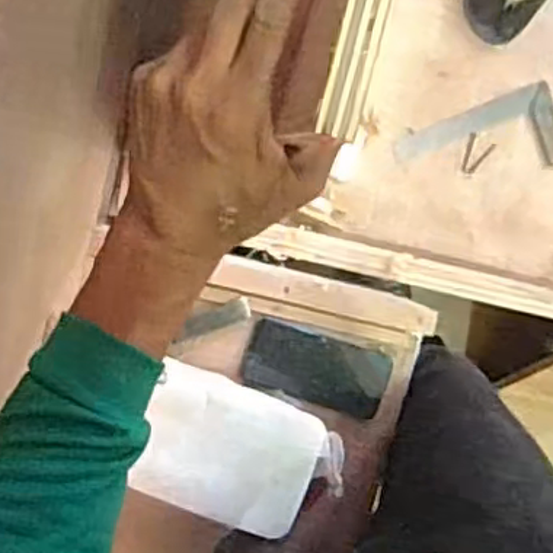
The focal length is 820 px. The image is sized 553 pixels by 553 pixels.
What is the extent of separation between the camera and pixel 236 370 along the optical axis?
0.896 metres

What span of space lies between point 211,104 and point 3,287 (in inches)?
8.30

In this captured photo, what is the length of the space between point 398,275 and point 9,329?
0.584 metres

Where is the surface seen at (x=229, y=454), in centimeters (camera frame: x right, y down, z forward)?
(-4.7, 17.5, 79.5)

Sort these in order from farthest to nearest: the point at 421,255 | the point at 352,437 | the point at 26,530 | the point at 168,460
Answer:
the point at 421,255 > the point at 352,437 > the point at 168,460 > the point at 26,530

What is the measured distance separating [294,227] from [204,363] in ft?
0.705

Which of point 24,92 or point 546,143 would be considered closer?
point 24,92

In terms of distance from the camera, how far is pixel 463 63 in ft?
3.434

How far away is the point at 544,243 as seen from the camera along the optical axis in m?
1.092

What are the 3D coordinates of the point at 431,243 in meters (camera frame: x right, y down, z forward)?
(0.199, -0.041, 1.081)

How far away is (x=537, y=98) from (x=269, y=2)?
78.7 cm

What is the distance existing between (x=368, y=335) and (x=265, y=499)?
21.7 centimetres

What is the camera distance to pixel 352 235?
40.54 inches

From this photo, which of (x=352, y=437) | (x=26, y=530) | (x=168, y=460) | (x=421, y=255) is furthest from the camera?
(x=421, y=255)

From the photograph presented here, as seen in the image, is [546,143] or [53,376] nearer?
[53,376]

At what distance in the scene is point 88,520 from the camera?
0.406 m

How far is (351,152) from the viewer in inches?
41.08

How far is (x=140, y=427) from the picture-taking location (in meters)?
0.423

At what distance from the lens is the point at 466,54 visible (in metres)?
1.048

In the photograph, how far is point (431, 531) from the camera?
736 millimetres

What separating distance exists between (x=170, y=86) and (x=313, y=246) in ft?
2.108

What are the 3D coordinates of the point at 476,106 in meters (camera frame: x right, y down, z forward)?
(0.246, -0.208, 1.050)
